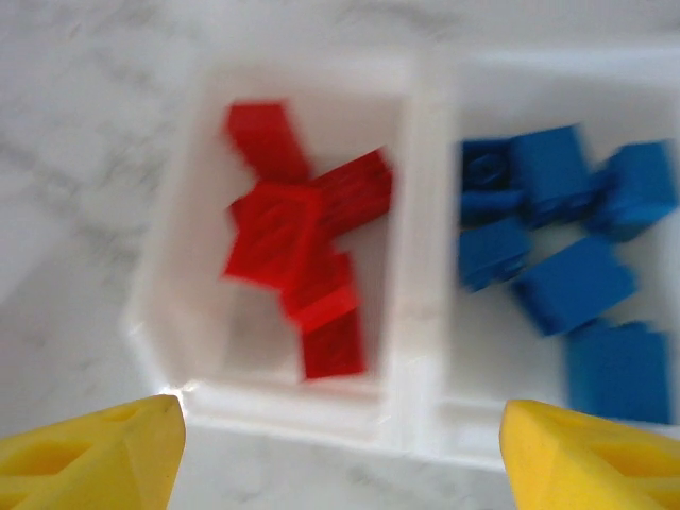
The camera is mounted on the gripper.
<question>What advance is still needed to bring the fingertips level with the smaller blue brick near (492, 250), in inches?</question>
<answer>4.5 in.</answer>
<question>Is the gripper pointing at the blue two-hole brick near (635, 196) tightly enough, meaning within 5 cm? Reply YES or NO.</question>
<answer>NO.</answer>
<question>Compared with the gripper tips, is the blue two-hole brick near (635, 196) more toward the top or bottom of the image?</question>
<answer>Top.</answer>
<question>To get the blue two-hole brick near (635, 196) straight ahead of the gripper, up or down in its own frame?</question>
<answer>Up.</answer>
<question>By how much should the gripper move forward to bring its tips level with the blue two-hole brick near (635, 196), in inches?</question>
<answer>4.3 in.</answer>
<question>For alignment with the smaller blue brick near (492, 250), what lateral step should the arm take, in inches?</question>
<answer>Right: 2.8 in.</answer>
